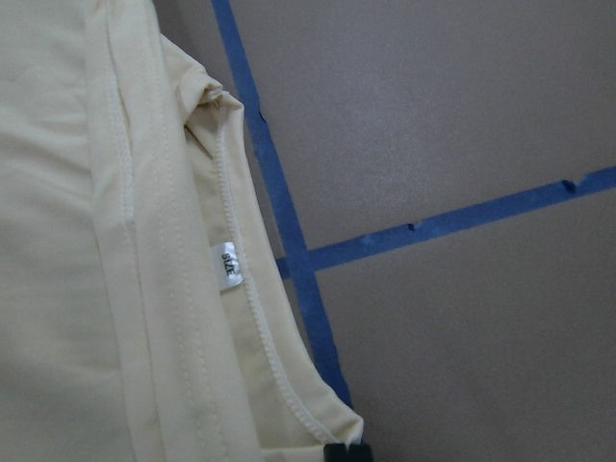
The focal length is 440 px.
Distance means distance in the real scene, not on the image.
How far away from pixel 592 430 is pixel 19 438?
0.215 meters

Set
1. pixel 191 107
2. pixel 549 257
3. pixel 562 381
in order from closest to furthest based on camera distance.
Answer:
pixel 562 381, pixel 549 257, pixel 191 107

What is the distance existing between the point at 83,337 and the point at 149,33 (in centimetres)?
14.3

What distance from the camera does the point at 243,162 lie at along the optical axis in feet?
0.686

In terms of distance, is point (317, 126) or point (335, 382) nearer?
point (335, 382)

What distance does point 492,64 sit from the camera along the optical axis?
233mm

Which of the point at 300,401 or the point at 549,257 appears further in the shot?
the point at 549,257

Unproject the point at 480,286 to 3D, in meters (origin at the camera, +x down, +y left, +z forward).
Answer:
(0.023, -0.070, 0.183)

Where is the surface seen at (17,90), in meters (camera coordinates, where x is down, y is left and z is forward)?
(-0.073, 0.153, 0.233)

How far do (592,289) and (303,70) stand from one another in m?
0.170

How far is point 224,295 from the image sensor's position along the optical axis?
0.186 meters

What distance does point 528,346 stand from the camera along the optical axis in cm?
17.3

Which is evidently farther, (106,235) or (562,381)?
(106,235)

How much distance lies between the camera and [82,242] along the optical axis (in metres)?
0.199

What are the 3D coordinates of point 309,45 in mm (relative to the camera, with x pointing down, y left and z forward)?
(-101, 0, 243)

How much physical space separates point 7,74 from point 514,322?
279mm

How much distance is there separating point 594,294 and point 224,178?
16.6 centimetres

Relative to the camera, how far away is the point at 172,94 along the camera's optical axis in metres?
0.206

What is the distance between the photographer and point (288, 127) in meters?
0.223

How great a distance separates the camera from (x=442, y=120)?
22.0 cm

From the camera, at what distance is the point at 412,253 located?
0.192 meters

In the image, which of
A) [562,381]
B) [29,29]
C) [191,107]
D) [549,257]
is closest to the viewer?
[562,381]

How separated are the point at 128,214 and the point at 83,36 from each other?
12.3 cm
